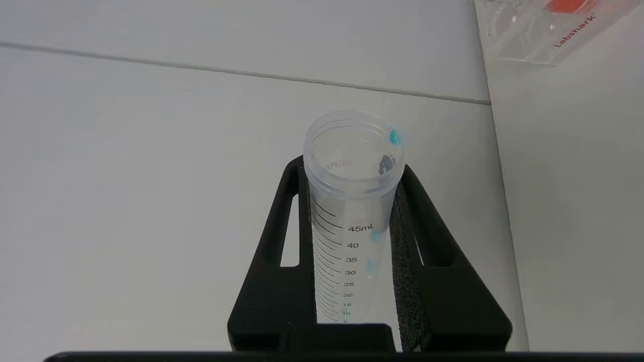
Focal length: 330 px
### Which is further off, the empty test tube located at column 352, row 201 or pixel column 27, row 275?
pixel column 27, row 275

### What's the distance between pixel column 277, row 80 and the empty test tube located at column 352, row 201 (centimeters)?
32.9 cm

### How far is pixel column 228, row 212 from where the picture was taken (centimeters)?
34.1 cm

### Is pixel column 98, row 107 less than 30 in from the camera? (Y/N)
Y

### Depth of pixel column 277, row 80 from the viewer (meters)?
0.400 m

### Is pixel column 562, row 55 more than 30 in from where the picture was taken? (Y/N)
N

